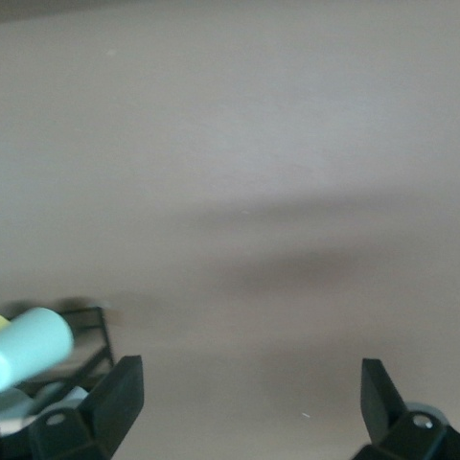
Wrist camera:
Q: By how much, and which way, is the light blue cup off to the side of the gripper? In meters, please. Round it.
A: left by 0.28
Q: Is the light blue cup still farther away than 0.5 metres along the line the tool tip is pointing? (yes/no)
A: No.
